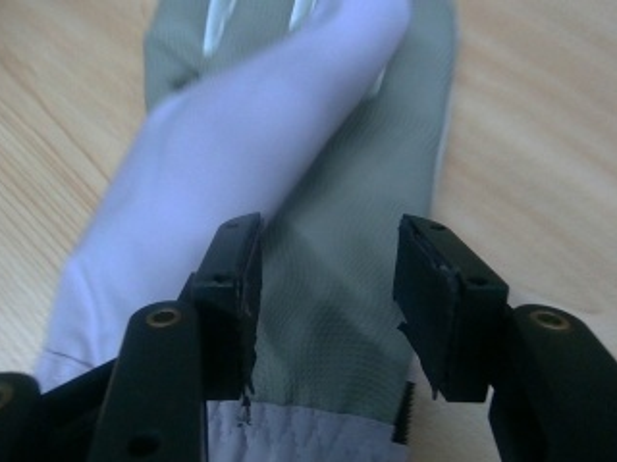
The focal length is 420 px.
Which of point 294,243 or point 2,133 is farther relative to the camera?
point 2,133

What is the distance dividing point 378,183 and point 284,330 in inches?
2.27

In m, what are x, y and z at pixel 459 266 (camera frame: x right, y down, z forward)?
(0.028, 0.007, 0.078)

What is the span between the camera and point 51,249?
0.468 ft

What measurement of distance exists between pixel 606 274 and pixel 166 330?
14.7 cm

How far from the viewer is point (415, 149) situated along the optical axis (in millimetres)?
149

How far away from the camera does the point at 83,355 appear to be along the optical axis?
11.6cm

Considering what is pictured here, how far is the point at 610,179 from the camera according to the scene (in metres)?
0.157

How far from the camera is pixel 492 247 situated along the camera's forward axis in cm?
14.8

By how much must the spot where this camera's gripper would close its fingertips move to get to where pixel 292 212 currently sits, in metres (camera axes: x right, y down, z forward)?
(-0.009, -0.012, 0.026)

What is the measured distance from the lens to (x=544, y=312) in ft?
0.236

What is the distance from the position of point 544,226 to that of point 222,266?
4.84 inches

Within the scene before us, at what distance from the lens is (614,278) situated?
14.5cm

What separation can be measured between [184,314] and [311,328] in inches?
2.39

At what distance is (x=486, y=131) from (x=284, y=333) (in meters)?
0.108

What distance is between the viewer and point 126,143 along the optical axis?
156 mm

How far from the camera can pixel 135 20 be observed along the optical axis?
17.5 centimetres

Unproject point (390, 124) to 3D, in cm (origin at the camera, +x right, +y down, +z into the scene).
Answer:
(2.9, -3.9, 15.2)

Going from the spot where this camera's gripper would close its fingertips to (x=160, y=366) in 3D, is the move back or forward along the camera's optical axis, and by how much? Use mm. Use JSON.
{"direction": "back", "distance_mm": 55}

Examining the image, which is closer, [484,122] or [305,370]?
[305,370]

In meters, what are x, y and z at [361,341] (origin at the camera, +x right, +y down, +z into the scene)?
(0.015, 0.031, 0.120)

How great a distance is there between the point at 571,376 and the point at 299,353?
7.4 centimetres

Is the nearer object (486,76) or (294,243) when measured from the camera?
(294,243)

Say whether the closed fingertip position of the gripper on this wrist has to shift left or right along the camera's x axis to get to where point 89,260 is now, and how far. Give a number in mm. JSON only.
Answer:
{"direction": "left", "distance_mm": 72}

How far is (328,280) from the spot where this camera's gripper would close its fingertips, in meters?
0.019
